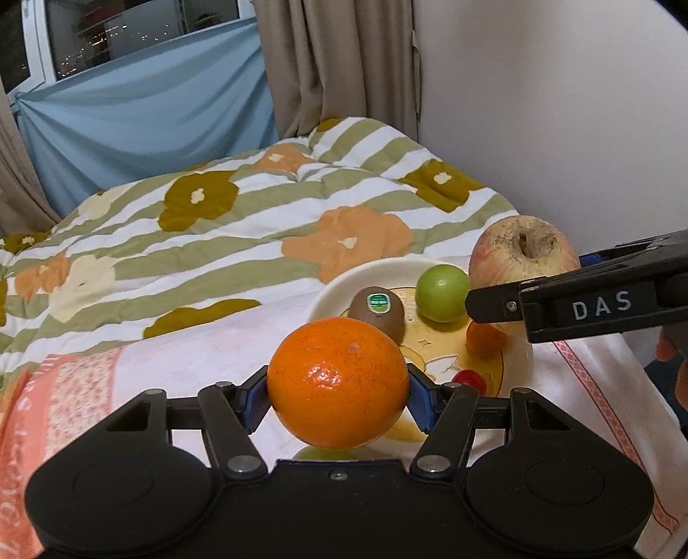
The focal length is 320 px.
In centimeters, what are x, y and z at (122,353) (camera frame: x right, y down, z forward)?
(-24.6, 6.2, 30.1)

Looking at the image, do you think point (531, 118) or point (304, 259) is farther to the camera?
point (531, 118)

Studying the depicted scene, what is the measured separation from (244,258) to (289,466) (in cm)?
64.0

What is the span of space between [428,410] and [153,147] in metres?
1.48

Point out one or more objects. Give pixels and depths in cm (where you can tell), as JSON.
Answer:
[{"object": "green sticker", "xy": [378, 302], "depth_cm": 26.9}, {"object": "small round green fruit", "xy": [443, 293], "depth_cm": 27.0}, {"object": "small orange mandarin", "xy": [485, 340], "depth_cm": 25.2}, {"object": "small red fruit", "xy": [468, 379]}]

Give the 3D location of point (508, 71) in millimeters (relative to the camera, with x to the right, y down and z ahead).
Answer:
(530, -710, 706)

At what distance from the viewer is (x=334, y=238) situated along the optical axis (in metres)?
0.70

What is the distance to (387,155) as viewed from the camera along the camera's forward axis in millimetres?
945

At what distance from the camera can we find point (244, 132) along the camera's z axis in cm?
125.3

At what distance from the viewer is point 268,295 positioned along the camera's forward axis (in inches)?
23.51

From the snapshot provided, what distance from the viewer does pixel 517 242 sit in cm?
15.5

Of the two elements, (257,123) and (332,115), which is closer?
(332,115)

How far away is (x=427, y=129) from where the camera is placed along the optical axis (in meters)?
1.25

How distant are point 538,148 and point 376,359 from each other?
99.5 cm

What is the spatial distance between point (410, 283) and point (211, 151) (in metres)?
1.29

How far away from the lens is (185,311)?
592 millimetres

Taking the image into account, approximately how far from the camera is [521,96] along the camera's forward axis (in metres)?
0.72

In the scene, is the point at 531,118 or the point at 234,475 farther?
the point at 531,118
